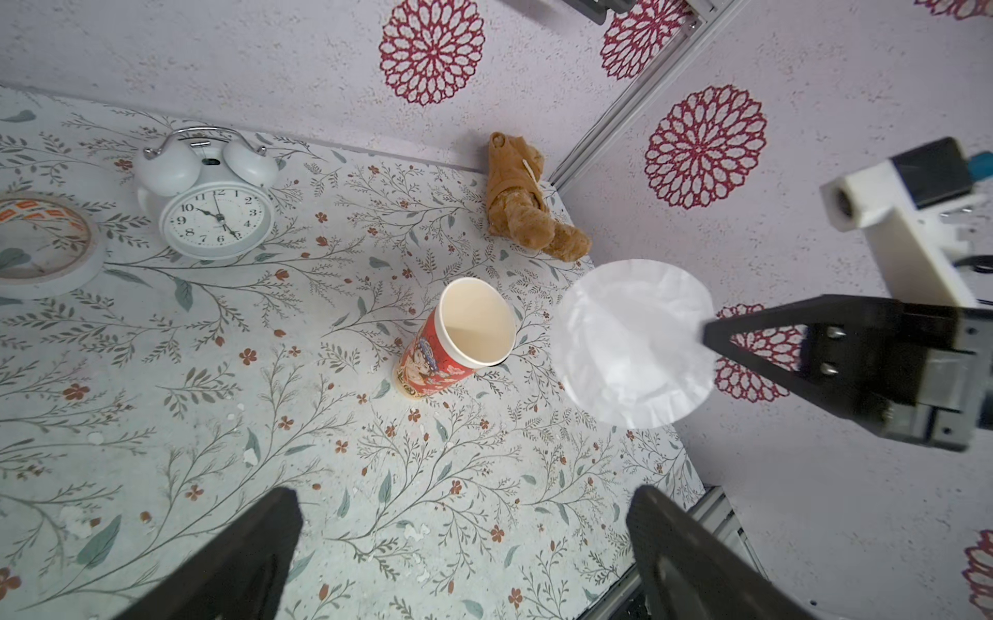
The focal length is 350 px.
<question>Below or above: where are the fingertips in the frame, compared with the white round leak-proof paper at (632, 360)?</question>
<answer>Below</answer>
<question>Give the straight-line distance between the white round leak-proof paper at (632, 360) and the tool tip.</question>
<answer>0.18 m</answer>
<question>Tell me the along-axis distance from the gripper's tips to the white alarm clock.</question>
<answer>0.27 m</answer>
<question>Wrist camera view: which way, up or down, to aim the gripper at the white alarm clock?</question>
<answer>Up</answer>
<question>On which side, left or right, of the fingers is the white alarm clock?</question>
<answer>Left</answer>
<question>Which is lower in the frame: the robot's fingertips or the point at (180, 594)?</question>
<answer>The point at (180, 594)</answer>
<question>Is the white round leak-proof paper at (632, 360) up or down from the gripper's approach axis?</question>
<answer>Down</answer>
